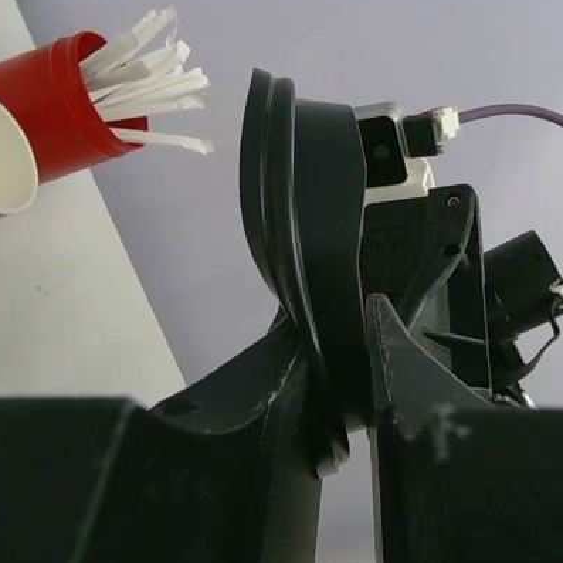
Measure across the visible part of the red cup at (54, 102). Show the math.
Actual size: about 10.0 cm
Edges: (35, 50), (80, 169)
Size in pixels = sqrt((80 - 35)^2 + (169 - 50)^2) = 127 px
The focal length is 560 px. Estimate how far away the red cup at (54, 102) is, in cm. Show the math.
Distance = focal length * actual size / size in pixels = 560 * 10.0 / 127 = 44.1 cm
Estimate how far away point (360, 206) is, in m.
0.108
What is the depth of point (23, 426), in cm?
3.3
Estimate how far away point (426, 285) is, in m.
0.226
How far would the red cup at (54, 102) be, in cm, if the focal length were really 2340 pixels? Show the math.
Distance = focal length * actual size / size in pixels = 2340 * 10.0 / 127 = 184.3 cm
